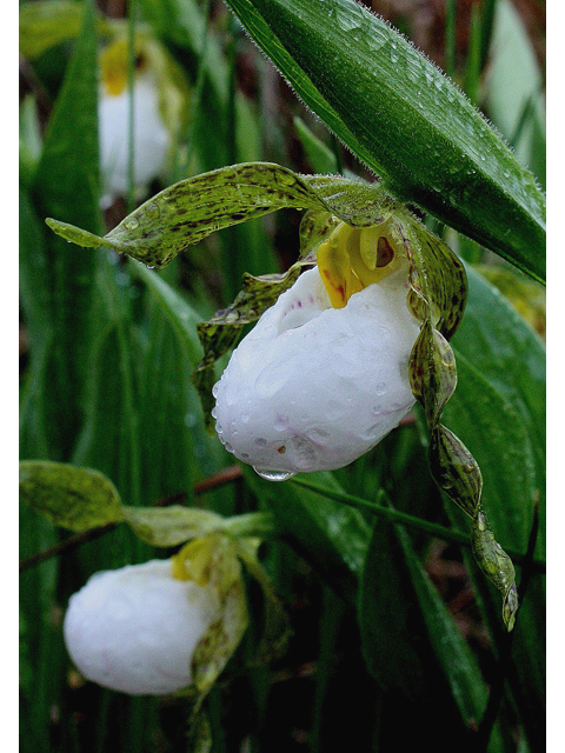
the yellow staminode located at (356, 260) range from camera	4.5 in.
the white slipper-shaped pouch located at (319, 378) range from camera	3.9 in.
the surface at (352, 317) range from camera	4.1 in.
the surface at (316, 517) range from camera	5.4 in.
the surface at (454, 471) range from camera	4.1 in.
